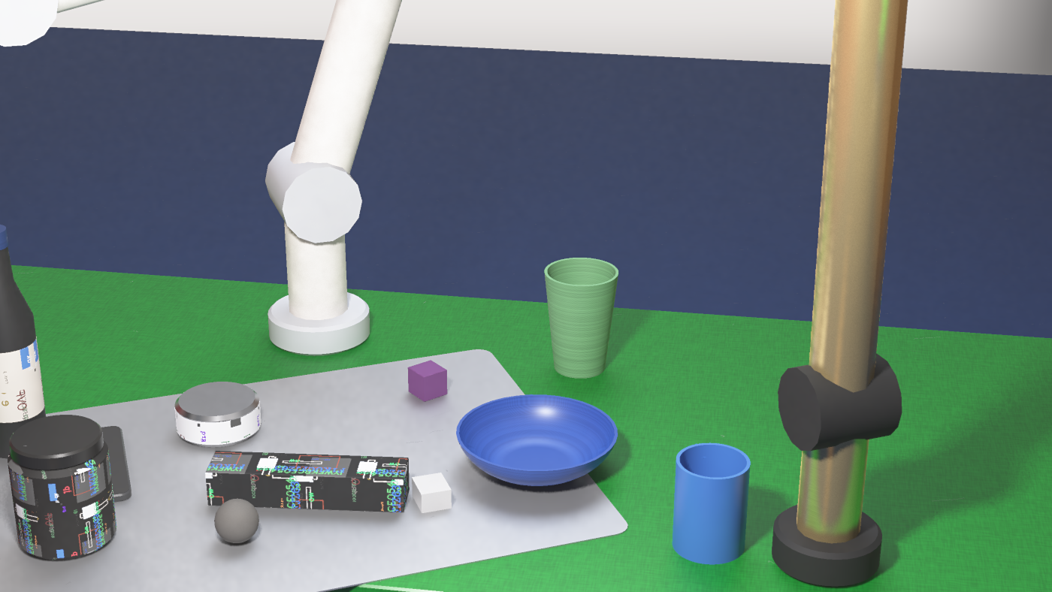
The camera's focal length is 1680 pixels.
The additional distance from the camera to the cup @ (580,314), beyond the jar @ (61,487), is 0.34 m.
Checking the mug @ (711,503) against pixel (384,171), the one with less depth is the mug @ (711,503).
From the look of it, the ball @ (237,521) is 1.49 m from the camera.
